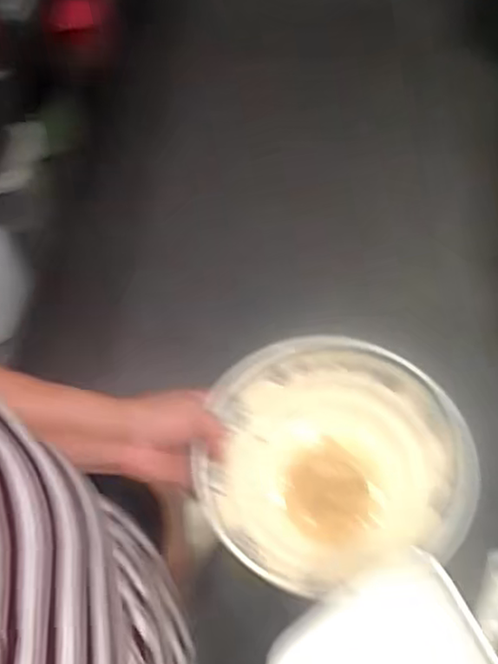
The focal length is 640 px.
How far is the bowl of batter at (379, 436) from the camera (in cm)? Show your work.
Endpoints: (191, 466), (479, 466)
True size ≈ 24.7 cm
Size in the image = 479 - 191 = 288 px
Distance from the camera = focal length × true size / size in the image = 640 × 24.7 / 288 = 54.9 cm
